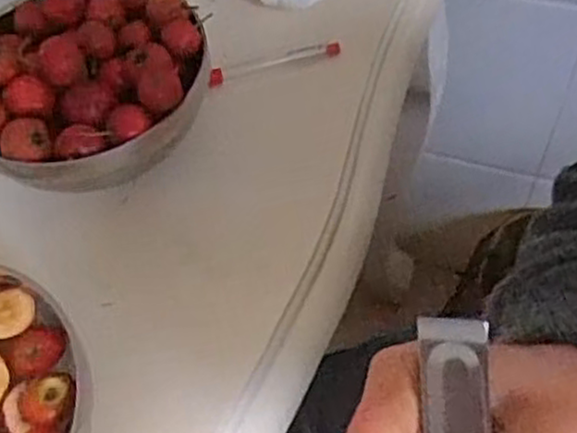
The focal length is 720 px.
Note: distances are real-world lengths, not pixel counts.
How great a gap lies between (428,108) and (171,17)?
44.9 centimetres

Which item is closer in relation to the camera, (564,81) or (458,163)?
(564,81)

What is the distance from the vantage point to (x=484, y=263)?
962 mm

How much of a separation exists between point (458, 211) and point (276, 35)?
0.62 metres

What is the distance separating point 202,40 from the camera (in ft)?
1.37

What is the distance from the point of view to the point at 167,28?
41.2cm

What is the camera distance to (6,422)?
0.31m

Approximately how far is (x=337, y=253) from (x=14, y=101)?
20.1 centimetres

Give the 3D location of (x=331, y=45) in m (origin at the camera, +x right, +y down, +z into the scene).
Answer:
(0.030, -0.117, 0.486)

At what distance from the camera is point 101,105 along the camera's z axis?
0.39 meters

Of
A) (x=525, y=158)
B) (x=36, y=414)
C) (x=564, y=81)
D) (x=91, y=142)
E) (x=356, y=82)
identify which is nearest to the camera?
(x=36, y=414)

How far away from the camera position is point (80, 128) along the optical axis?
38.0 cm

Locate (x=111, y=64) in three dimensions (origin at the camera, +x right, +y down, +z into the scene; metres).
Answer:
(-0.103, -0.089, 0.413)

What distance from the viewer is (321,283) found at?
410 millimetres

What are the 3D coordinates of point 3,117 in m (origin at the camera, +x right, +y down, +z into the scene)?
(-0.154, -0.054, 0.387)

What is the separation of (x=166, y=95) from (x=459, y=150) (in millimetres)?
647

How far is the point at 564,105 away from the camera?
0.85 metres

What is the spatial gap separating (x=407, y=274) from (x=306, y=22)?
0.68 m

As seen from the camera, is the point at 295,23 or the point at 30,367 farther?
the point at 295,23

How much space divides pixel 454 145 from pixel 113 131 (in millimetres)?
654

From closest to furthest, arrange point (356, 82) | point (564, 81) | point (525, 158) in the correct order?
1. point (356, 82)
2. point (564, 81)
3. point (525, 158)

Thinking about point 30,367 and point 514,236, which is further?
point 514,236

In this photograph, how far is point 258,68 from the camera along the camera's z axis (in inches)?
19.06
